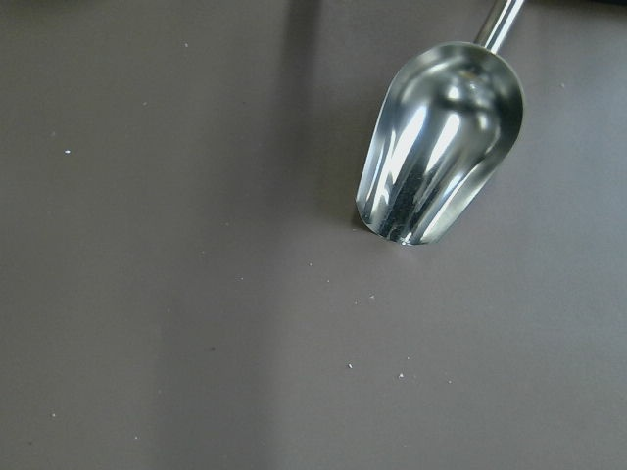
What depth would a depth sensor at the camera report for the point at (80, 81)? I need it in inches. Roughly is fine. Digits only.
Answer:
14
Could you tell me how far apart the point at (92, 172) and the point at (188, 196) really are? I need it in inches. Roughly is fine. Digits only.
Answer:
3
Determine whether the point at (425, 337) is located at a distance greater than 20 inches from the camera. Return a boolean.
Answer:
False
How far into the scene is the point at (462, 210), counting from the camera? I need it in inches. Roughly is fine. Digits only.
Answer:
13
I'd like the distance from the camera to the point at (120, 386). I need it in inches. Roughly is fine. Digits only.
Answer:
14
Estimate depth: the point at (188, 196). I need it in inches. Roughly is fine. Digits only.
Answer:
14
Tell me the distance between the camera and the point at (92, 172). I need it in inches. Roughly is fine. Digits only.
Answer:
14
